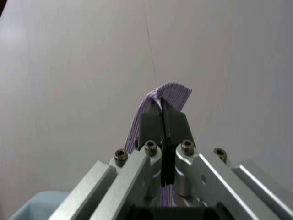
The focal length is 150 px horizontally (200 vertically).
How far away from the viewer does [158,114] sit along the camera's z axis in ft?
0.429

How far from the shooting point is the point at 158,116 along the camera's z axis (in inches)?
5.00

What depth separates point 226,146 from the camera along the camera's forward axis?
0.404 meters

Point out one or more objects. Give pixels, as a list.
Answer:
- pinched cloth (175, 94)
